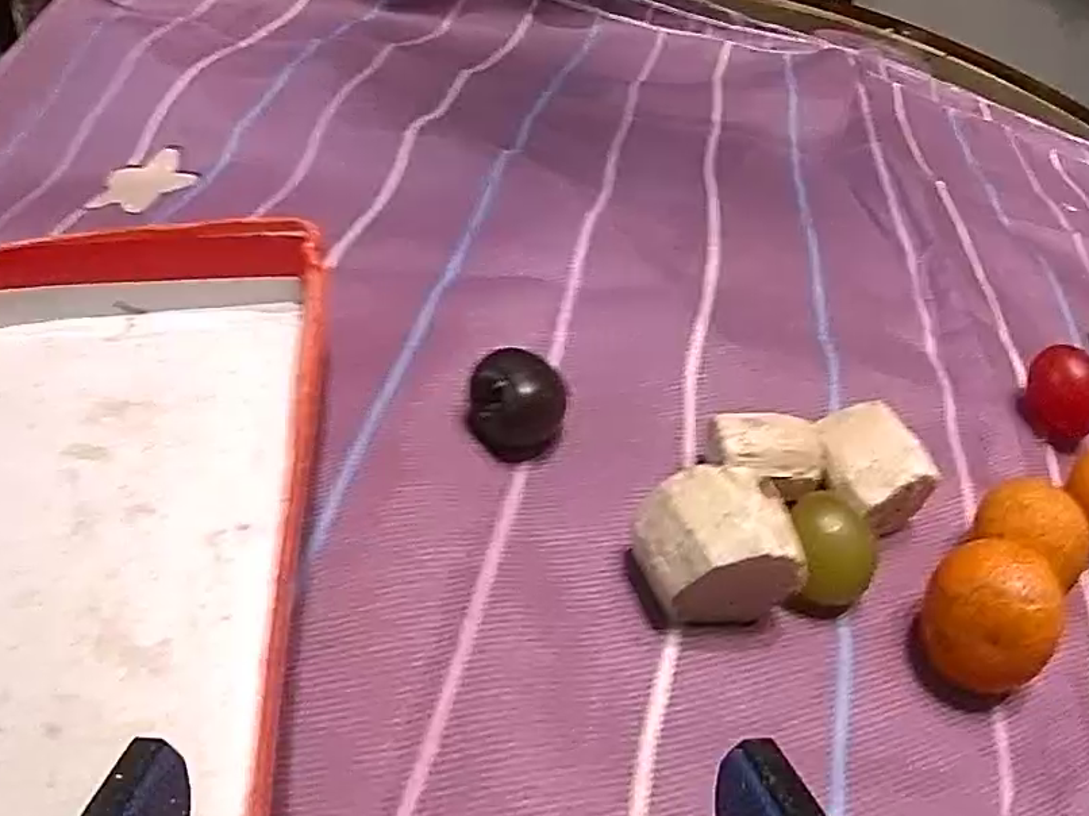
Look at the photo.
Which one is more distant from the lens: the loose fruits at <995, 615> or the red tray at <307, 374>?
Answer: The red tray lies farther out.
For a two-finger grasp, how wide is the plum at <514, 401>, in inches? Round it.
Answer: About 1 in, judging by the image.
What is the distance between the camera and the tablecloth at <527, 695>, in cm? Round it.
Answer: It's about 17 cm away.
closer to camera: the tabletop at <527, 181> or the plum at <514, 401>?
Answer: The plum is nearer.
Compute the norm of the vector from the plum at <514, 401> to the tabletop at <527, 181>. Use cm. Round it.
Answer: Straight line: 15 cm.
